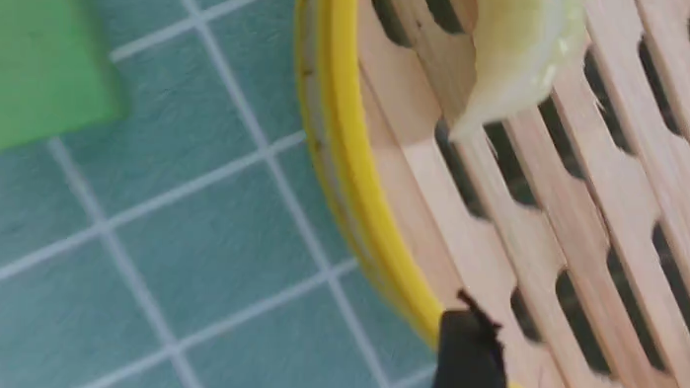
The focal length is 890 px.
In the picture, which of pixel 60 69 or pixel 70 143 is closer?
pixel 60 69

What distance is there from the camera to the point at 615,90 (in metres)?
0.22

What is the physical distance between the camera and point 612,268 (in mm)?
236

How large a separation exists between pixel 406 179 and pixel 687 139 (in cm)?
7.7

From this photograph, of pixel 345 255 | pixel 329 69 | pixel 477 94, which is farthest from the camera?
pixel 345 255

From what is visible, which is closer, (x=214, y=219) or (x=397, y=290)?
(x=397, y=290)

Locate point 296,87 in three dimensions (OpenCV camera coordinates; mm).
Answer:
(-13, -28, 233)

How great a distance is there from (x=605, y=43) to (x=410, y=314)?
0.09 meters

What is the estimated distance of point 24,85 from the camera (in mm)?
191

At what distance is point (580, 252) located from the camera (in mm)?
225

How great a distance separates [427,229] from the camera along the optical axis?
0.694ft

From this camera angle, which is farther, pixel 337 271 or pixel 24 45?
pixel 337 271

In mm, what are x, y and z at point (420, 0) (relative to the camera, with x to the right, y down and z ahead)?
(17, -45, 206)

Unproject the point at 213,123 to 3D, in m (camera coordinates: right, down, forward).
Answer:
(-0.034, -0.018, 0.233)

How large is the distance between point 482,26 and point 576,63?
0.095ft

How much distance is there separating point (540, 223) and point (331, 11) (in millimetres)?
88

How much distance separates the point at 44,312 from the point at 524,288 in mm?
124

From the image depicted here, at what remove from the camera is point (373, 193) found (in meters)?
0.17

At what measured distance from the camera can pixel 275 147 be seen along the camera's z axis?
23.7cm

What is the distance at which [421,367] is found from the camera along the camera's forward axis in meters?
0.26

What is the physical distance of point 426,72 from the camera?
209 mm

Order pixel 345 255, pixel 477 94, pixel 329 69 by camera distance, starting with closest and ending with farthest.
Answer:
1. pixel 329 69
2. pixel 477 94
3. pixel 345 255
